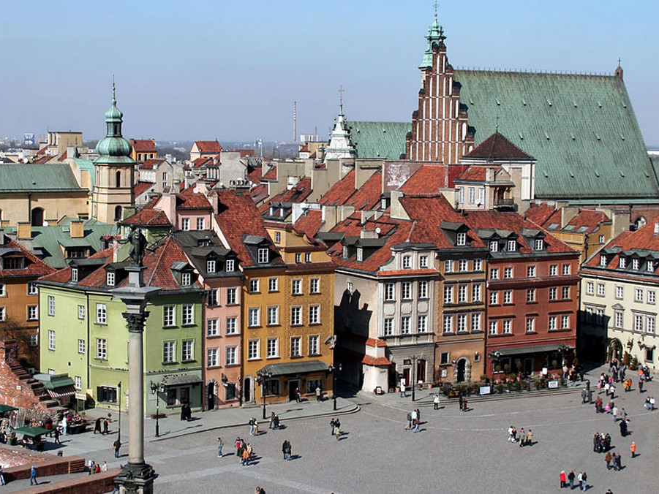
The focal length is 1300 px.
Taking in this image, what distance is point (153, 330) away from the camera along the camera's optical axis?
235 feet

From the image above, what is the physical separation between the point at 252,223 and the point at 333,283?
19.9 ft

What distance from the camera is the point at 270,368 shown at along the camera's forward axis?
7506 cm

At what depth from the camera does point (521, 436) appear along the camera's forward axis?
68121mm

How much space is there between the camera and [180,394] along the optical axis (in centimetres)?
7244

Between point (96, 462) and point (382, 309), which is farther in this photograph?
point (382, 309)

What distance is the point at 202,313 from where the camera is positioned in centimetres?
7322

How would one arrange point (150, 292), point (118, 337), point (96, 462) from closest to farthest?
point (150, 292) < point (96, 462) < point (118, 337)

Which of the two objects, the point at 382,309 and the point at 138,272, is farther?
the point at 382,309

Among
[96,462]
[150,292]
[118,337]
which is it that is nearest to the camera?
[150,292]

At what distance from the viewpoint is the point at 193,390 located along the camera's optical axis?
72.9 meters

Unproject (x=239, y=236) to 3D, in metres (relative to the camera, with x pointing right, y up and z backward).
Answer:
(-5.27, 0.62, -76.61)

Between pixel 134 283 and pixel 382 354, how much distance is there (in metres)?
38.9

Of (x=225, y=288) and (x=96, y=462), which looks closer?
(x=96, y=462)

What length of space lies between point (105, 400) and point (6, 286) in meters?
11.9

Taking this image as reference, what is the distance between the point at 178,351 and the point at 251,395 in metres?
5.57

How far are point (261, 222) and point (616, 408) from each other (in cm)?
2368

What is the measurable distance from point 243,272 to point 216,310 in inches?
104

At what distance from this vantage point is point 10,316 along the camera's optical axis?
262 ft

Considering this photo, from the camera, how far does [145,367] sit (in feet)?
233

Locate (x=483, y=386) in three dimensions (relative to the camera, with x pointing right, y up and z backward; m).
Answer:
(9.44, -8.57, -79.58)

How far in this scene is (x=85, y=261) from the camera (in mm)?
74789

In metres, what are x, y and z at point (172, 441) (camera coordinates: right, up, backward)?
(-7.90, -9.80, -65.81)
